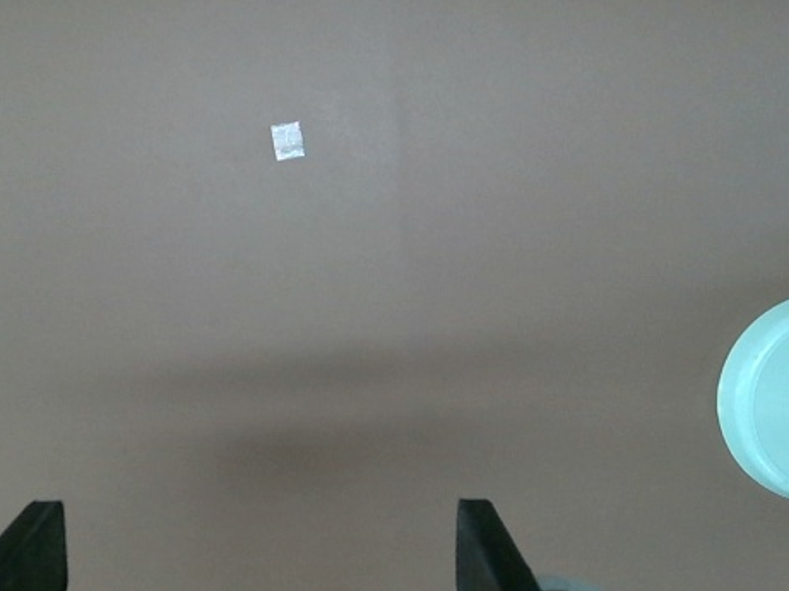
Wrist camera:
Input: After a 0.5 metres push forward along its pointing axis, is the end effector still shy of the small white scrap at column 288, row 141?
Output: No
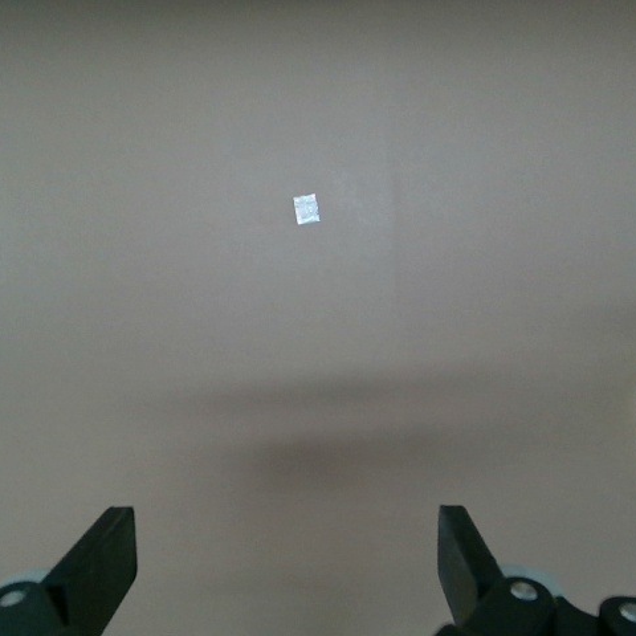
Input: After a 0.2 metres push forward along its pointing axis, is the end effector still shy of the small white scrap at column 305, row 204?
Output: Yes
